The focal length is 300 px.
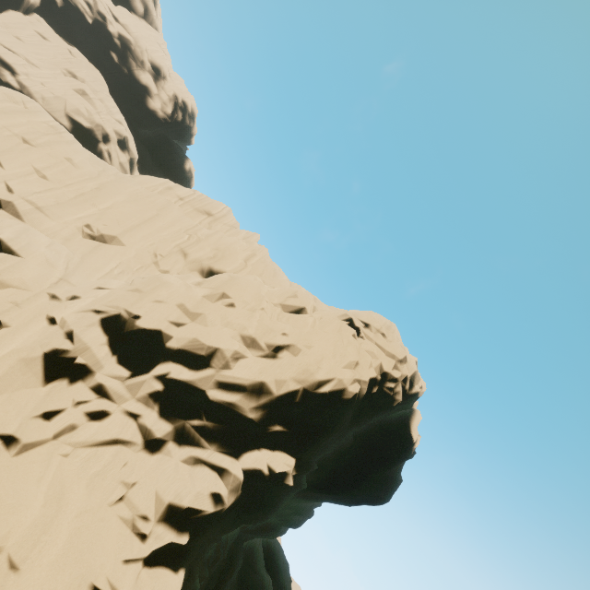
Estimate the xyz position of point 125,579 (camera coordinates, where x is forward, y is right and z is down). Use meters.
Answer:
(8.88, -5.09, 8.56)

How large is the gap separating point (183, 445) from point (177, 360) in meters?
3.31

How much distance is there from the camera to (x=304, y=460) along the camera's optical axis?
41.3 ft

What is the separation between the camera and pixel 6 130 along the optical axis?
17672 mm

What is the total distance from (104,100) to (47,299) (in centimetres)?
6695

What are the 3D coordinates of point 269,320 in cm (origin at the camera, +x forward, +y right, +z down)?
(1459, -125, 125)

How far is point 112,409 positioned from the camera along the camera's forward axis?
1138 cm

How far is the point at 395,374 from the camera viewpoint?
55.1 feet

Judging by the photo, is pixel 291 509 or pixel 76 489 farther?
pixel 291 509

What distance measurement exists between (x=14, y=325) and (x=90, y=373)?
3.15 metres

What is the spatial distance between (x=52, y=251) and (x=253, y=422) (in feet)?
41.8

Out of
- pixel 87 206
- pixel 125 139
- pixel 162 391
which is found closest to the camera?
pixel 162 391

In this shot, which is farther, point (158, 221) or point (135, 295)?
point (158, 221)

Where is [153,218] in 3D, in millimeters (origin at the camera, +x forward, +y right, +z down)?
(23469, -11258, -6051)

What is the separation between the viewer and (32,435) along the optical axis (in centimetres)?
980

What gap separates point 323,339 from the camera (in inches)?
583

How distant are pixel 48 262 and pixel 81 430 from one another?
26.2 ft

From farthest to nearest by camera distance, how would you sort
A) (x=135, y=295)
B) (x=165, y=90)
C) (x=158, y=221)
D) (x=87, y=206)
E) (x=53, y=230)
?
(x=165, y=90) → (x=158, y=221) → (x=87, y=206) → (x=53, y=230) → (x=135, y=295)

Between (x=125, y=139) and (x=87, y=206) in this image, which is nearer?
(x=87, y=206)

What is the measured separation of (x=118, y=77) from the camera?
224ft

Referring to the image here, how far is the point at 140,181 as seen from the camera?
30469 millimetres

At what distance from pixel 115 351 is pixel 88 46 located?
84221 mm

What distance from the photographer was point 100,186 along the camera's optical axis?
2166 cm
